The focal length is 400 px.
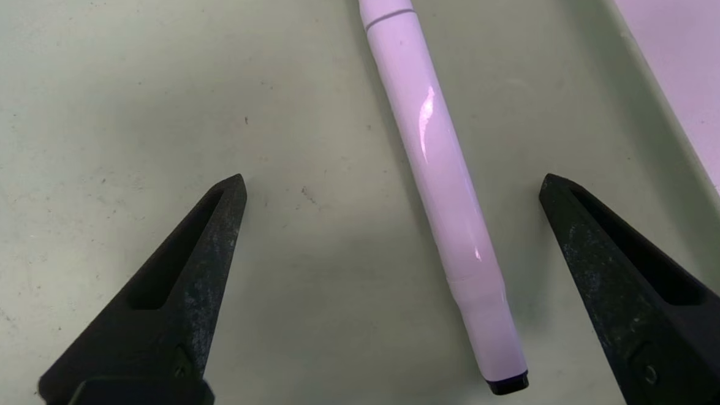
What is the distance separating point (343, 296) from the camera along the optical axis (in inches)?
5.09

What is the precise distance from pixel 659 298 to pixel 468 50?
0.089 meters

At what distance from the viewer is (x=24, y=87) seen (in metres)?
0.134

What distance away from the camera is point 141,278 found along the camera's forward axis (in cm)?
8.0

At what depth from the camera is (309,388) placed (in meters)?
0.130

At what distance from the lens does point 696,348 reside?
0.064 meters

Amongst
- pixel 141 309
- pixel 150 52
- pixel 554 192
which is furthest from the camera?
pixel 150 52

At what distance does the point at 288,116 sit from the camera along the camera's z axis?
0.428 feet

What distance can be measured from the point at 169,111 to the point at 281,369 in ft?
0.308

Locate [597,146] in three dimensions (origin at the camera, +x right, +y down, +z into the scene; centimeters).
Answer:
(7.6, -1.8, 12.6)

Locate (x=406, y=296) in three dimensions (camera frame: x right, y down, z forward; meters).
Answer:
(0.015, 0.031, 0.129)

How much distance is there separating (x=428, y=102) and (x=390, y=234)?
0.043 metres

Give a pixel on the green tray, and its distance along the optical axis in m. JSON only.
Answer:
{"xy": [122, 100], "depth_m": 0.133}

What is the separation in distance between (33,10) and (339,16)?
4.15 inches

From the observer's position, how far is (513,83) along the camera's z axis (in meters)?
0.127

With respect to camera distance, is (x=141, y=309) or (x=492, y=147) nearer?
(x=141, y=309)

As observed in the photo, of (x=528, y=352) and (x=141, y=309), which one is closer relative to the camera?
(x=141, y=309)

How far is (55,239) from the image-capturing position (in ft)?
0.438
